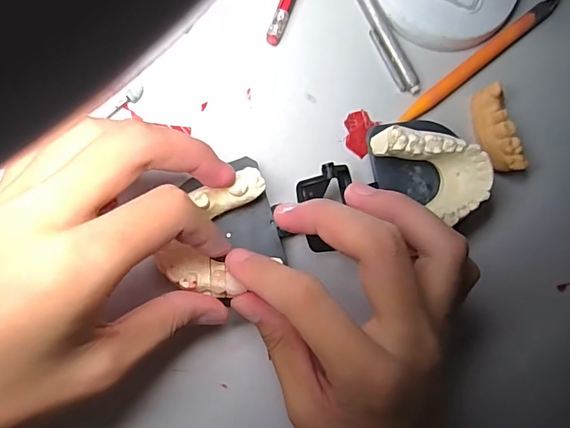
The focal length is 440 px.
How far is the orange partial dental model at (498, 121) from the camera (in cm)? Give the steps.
Edges: (482, 89), (511, 172)
True span ≈ 5.1 cm
Apparent span = sqrt((511 - 482)^2 + (172 - 89)^2) = 88 px
Distance = focal length * true span / apparent span = 440 * 5.1 / 88 = 25.5 cm
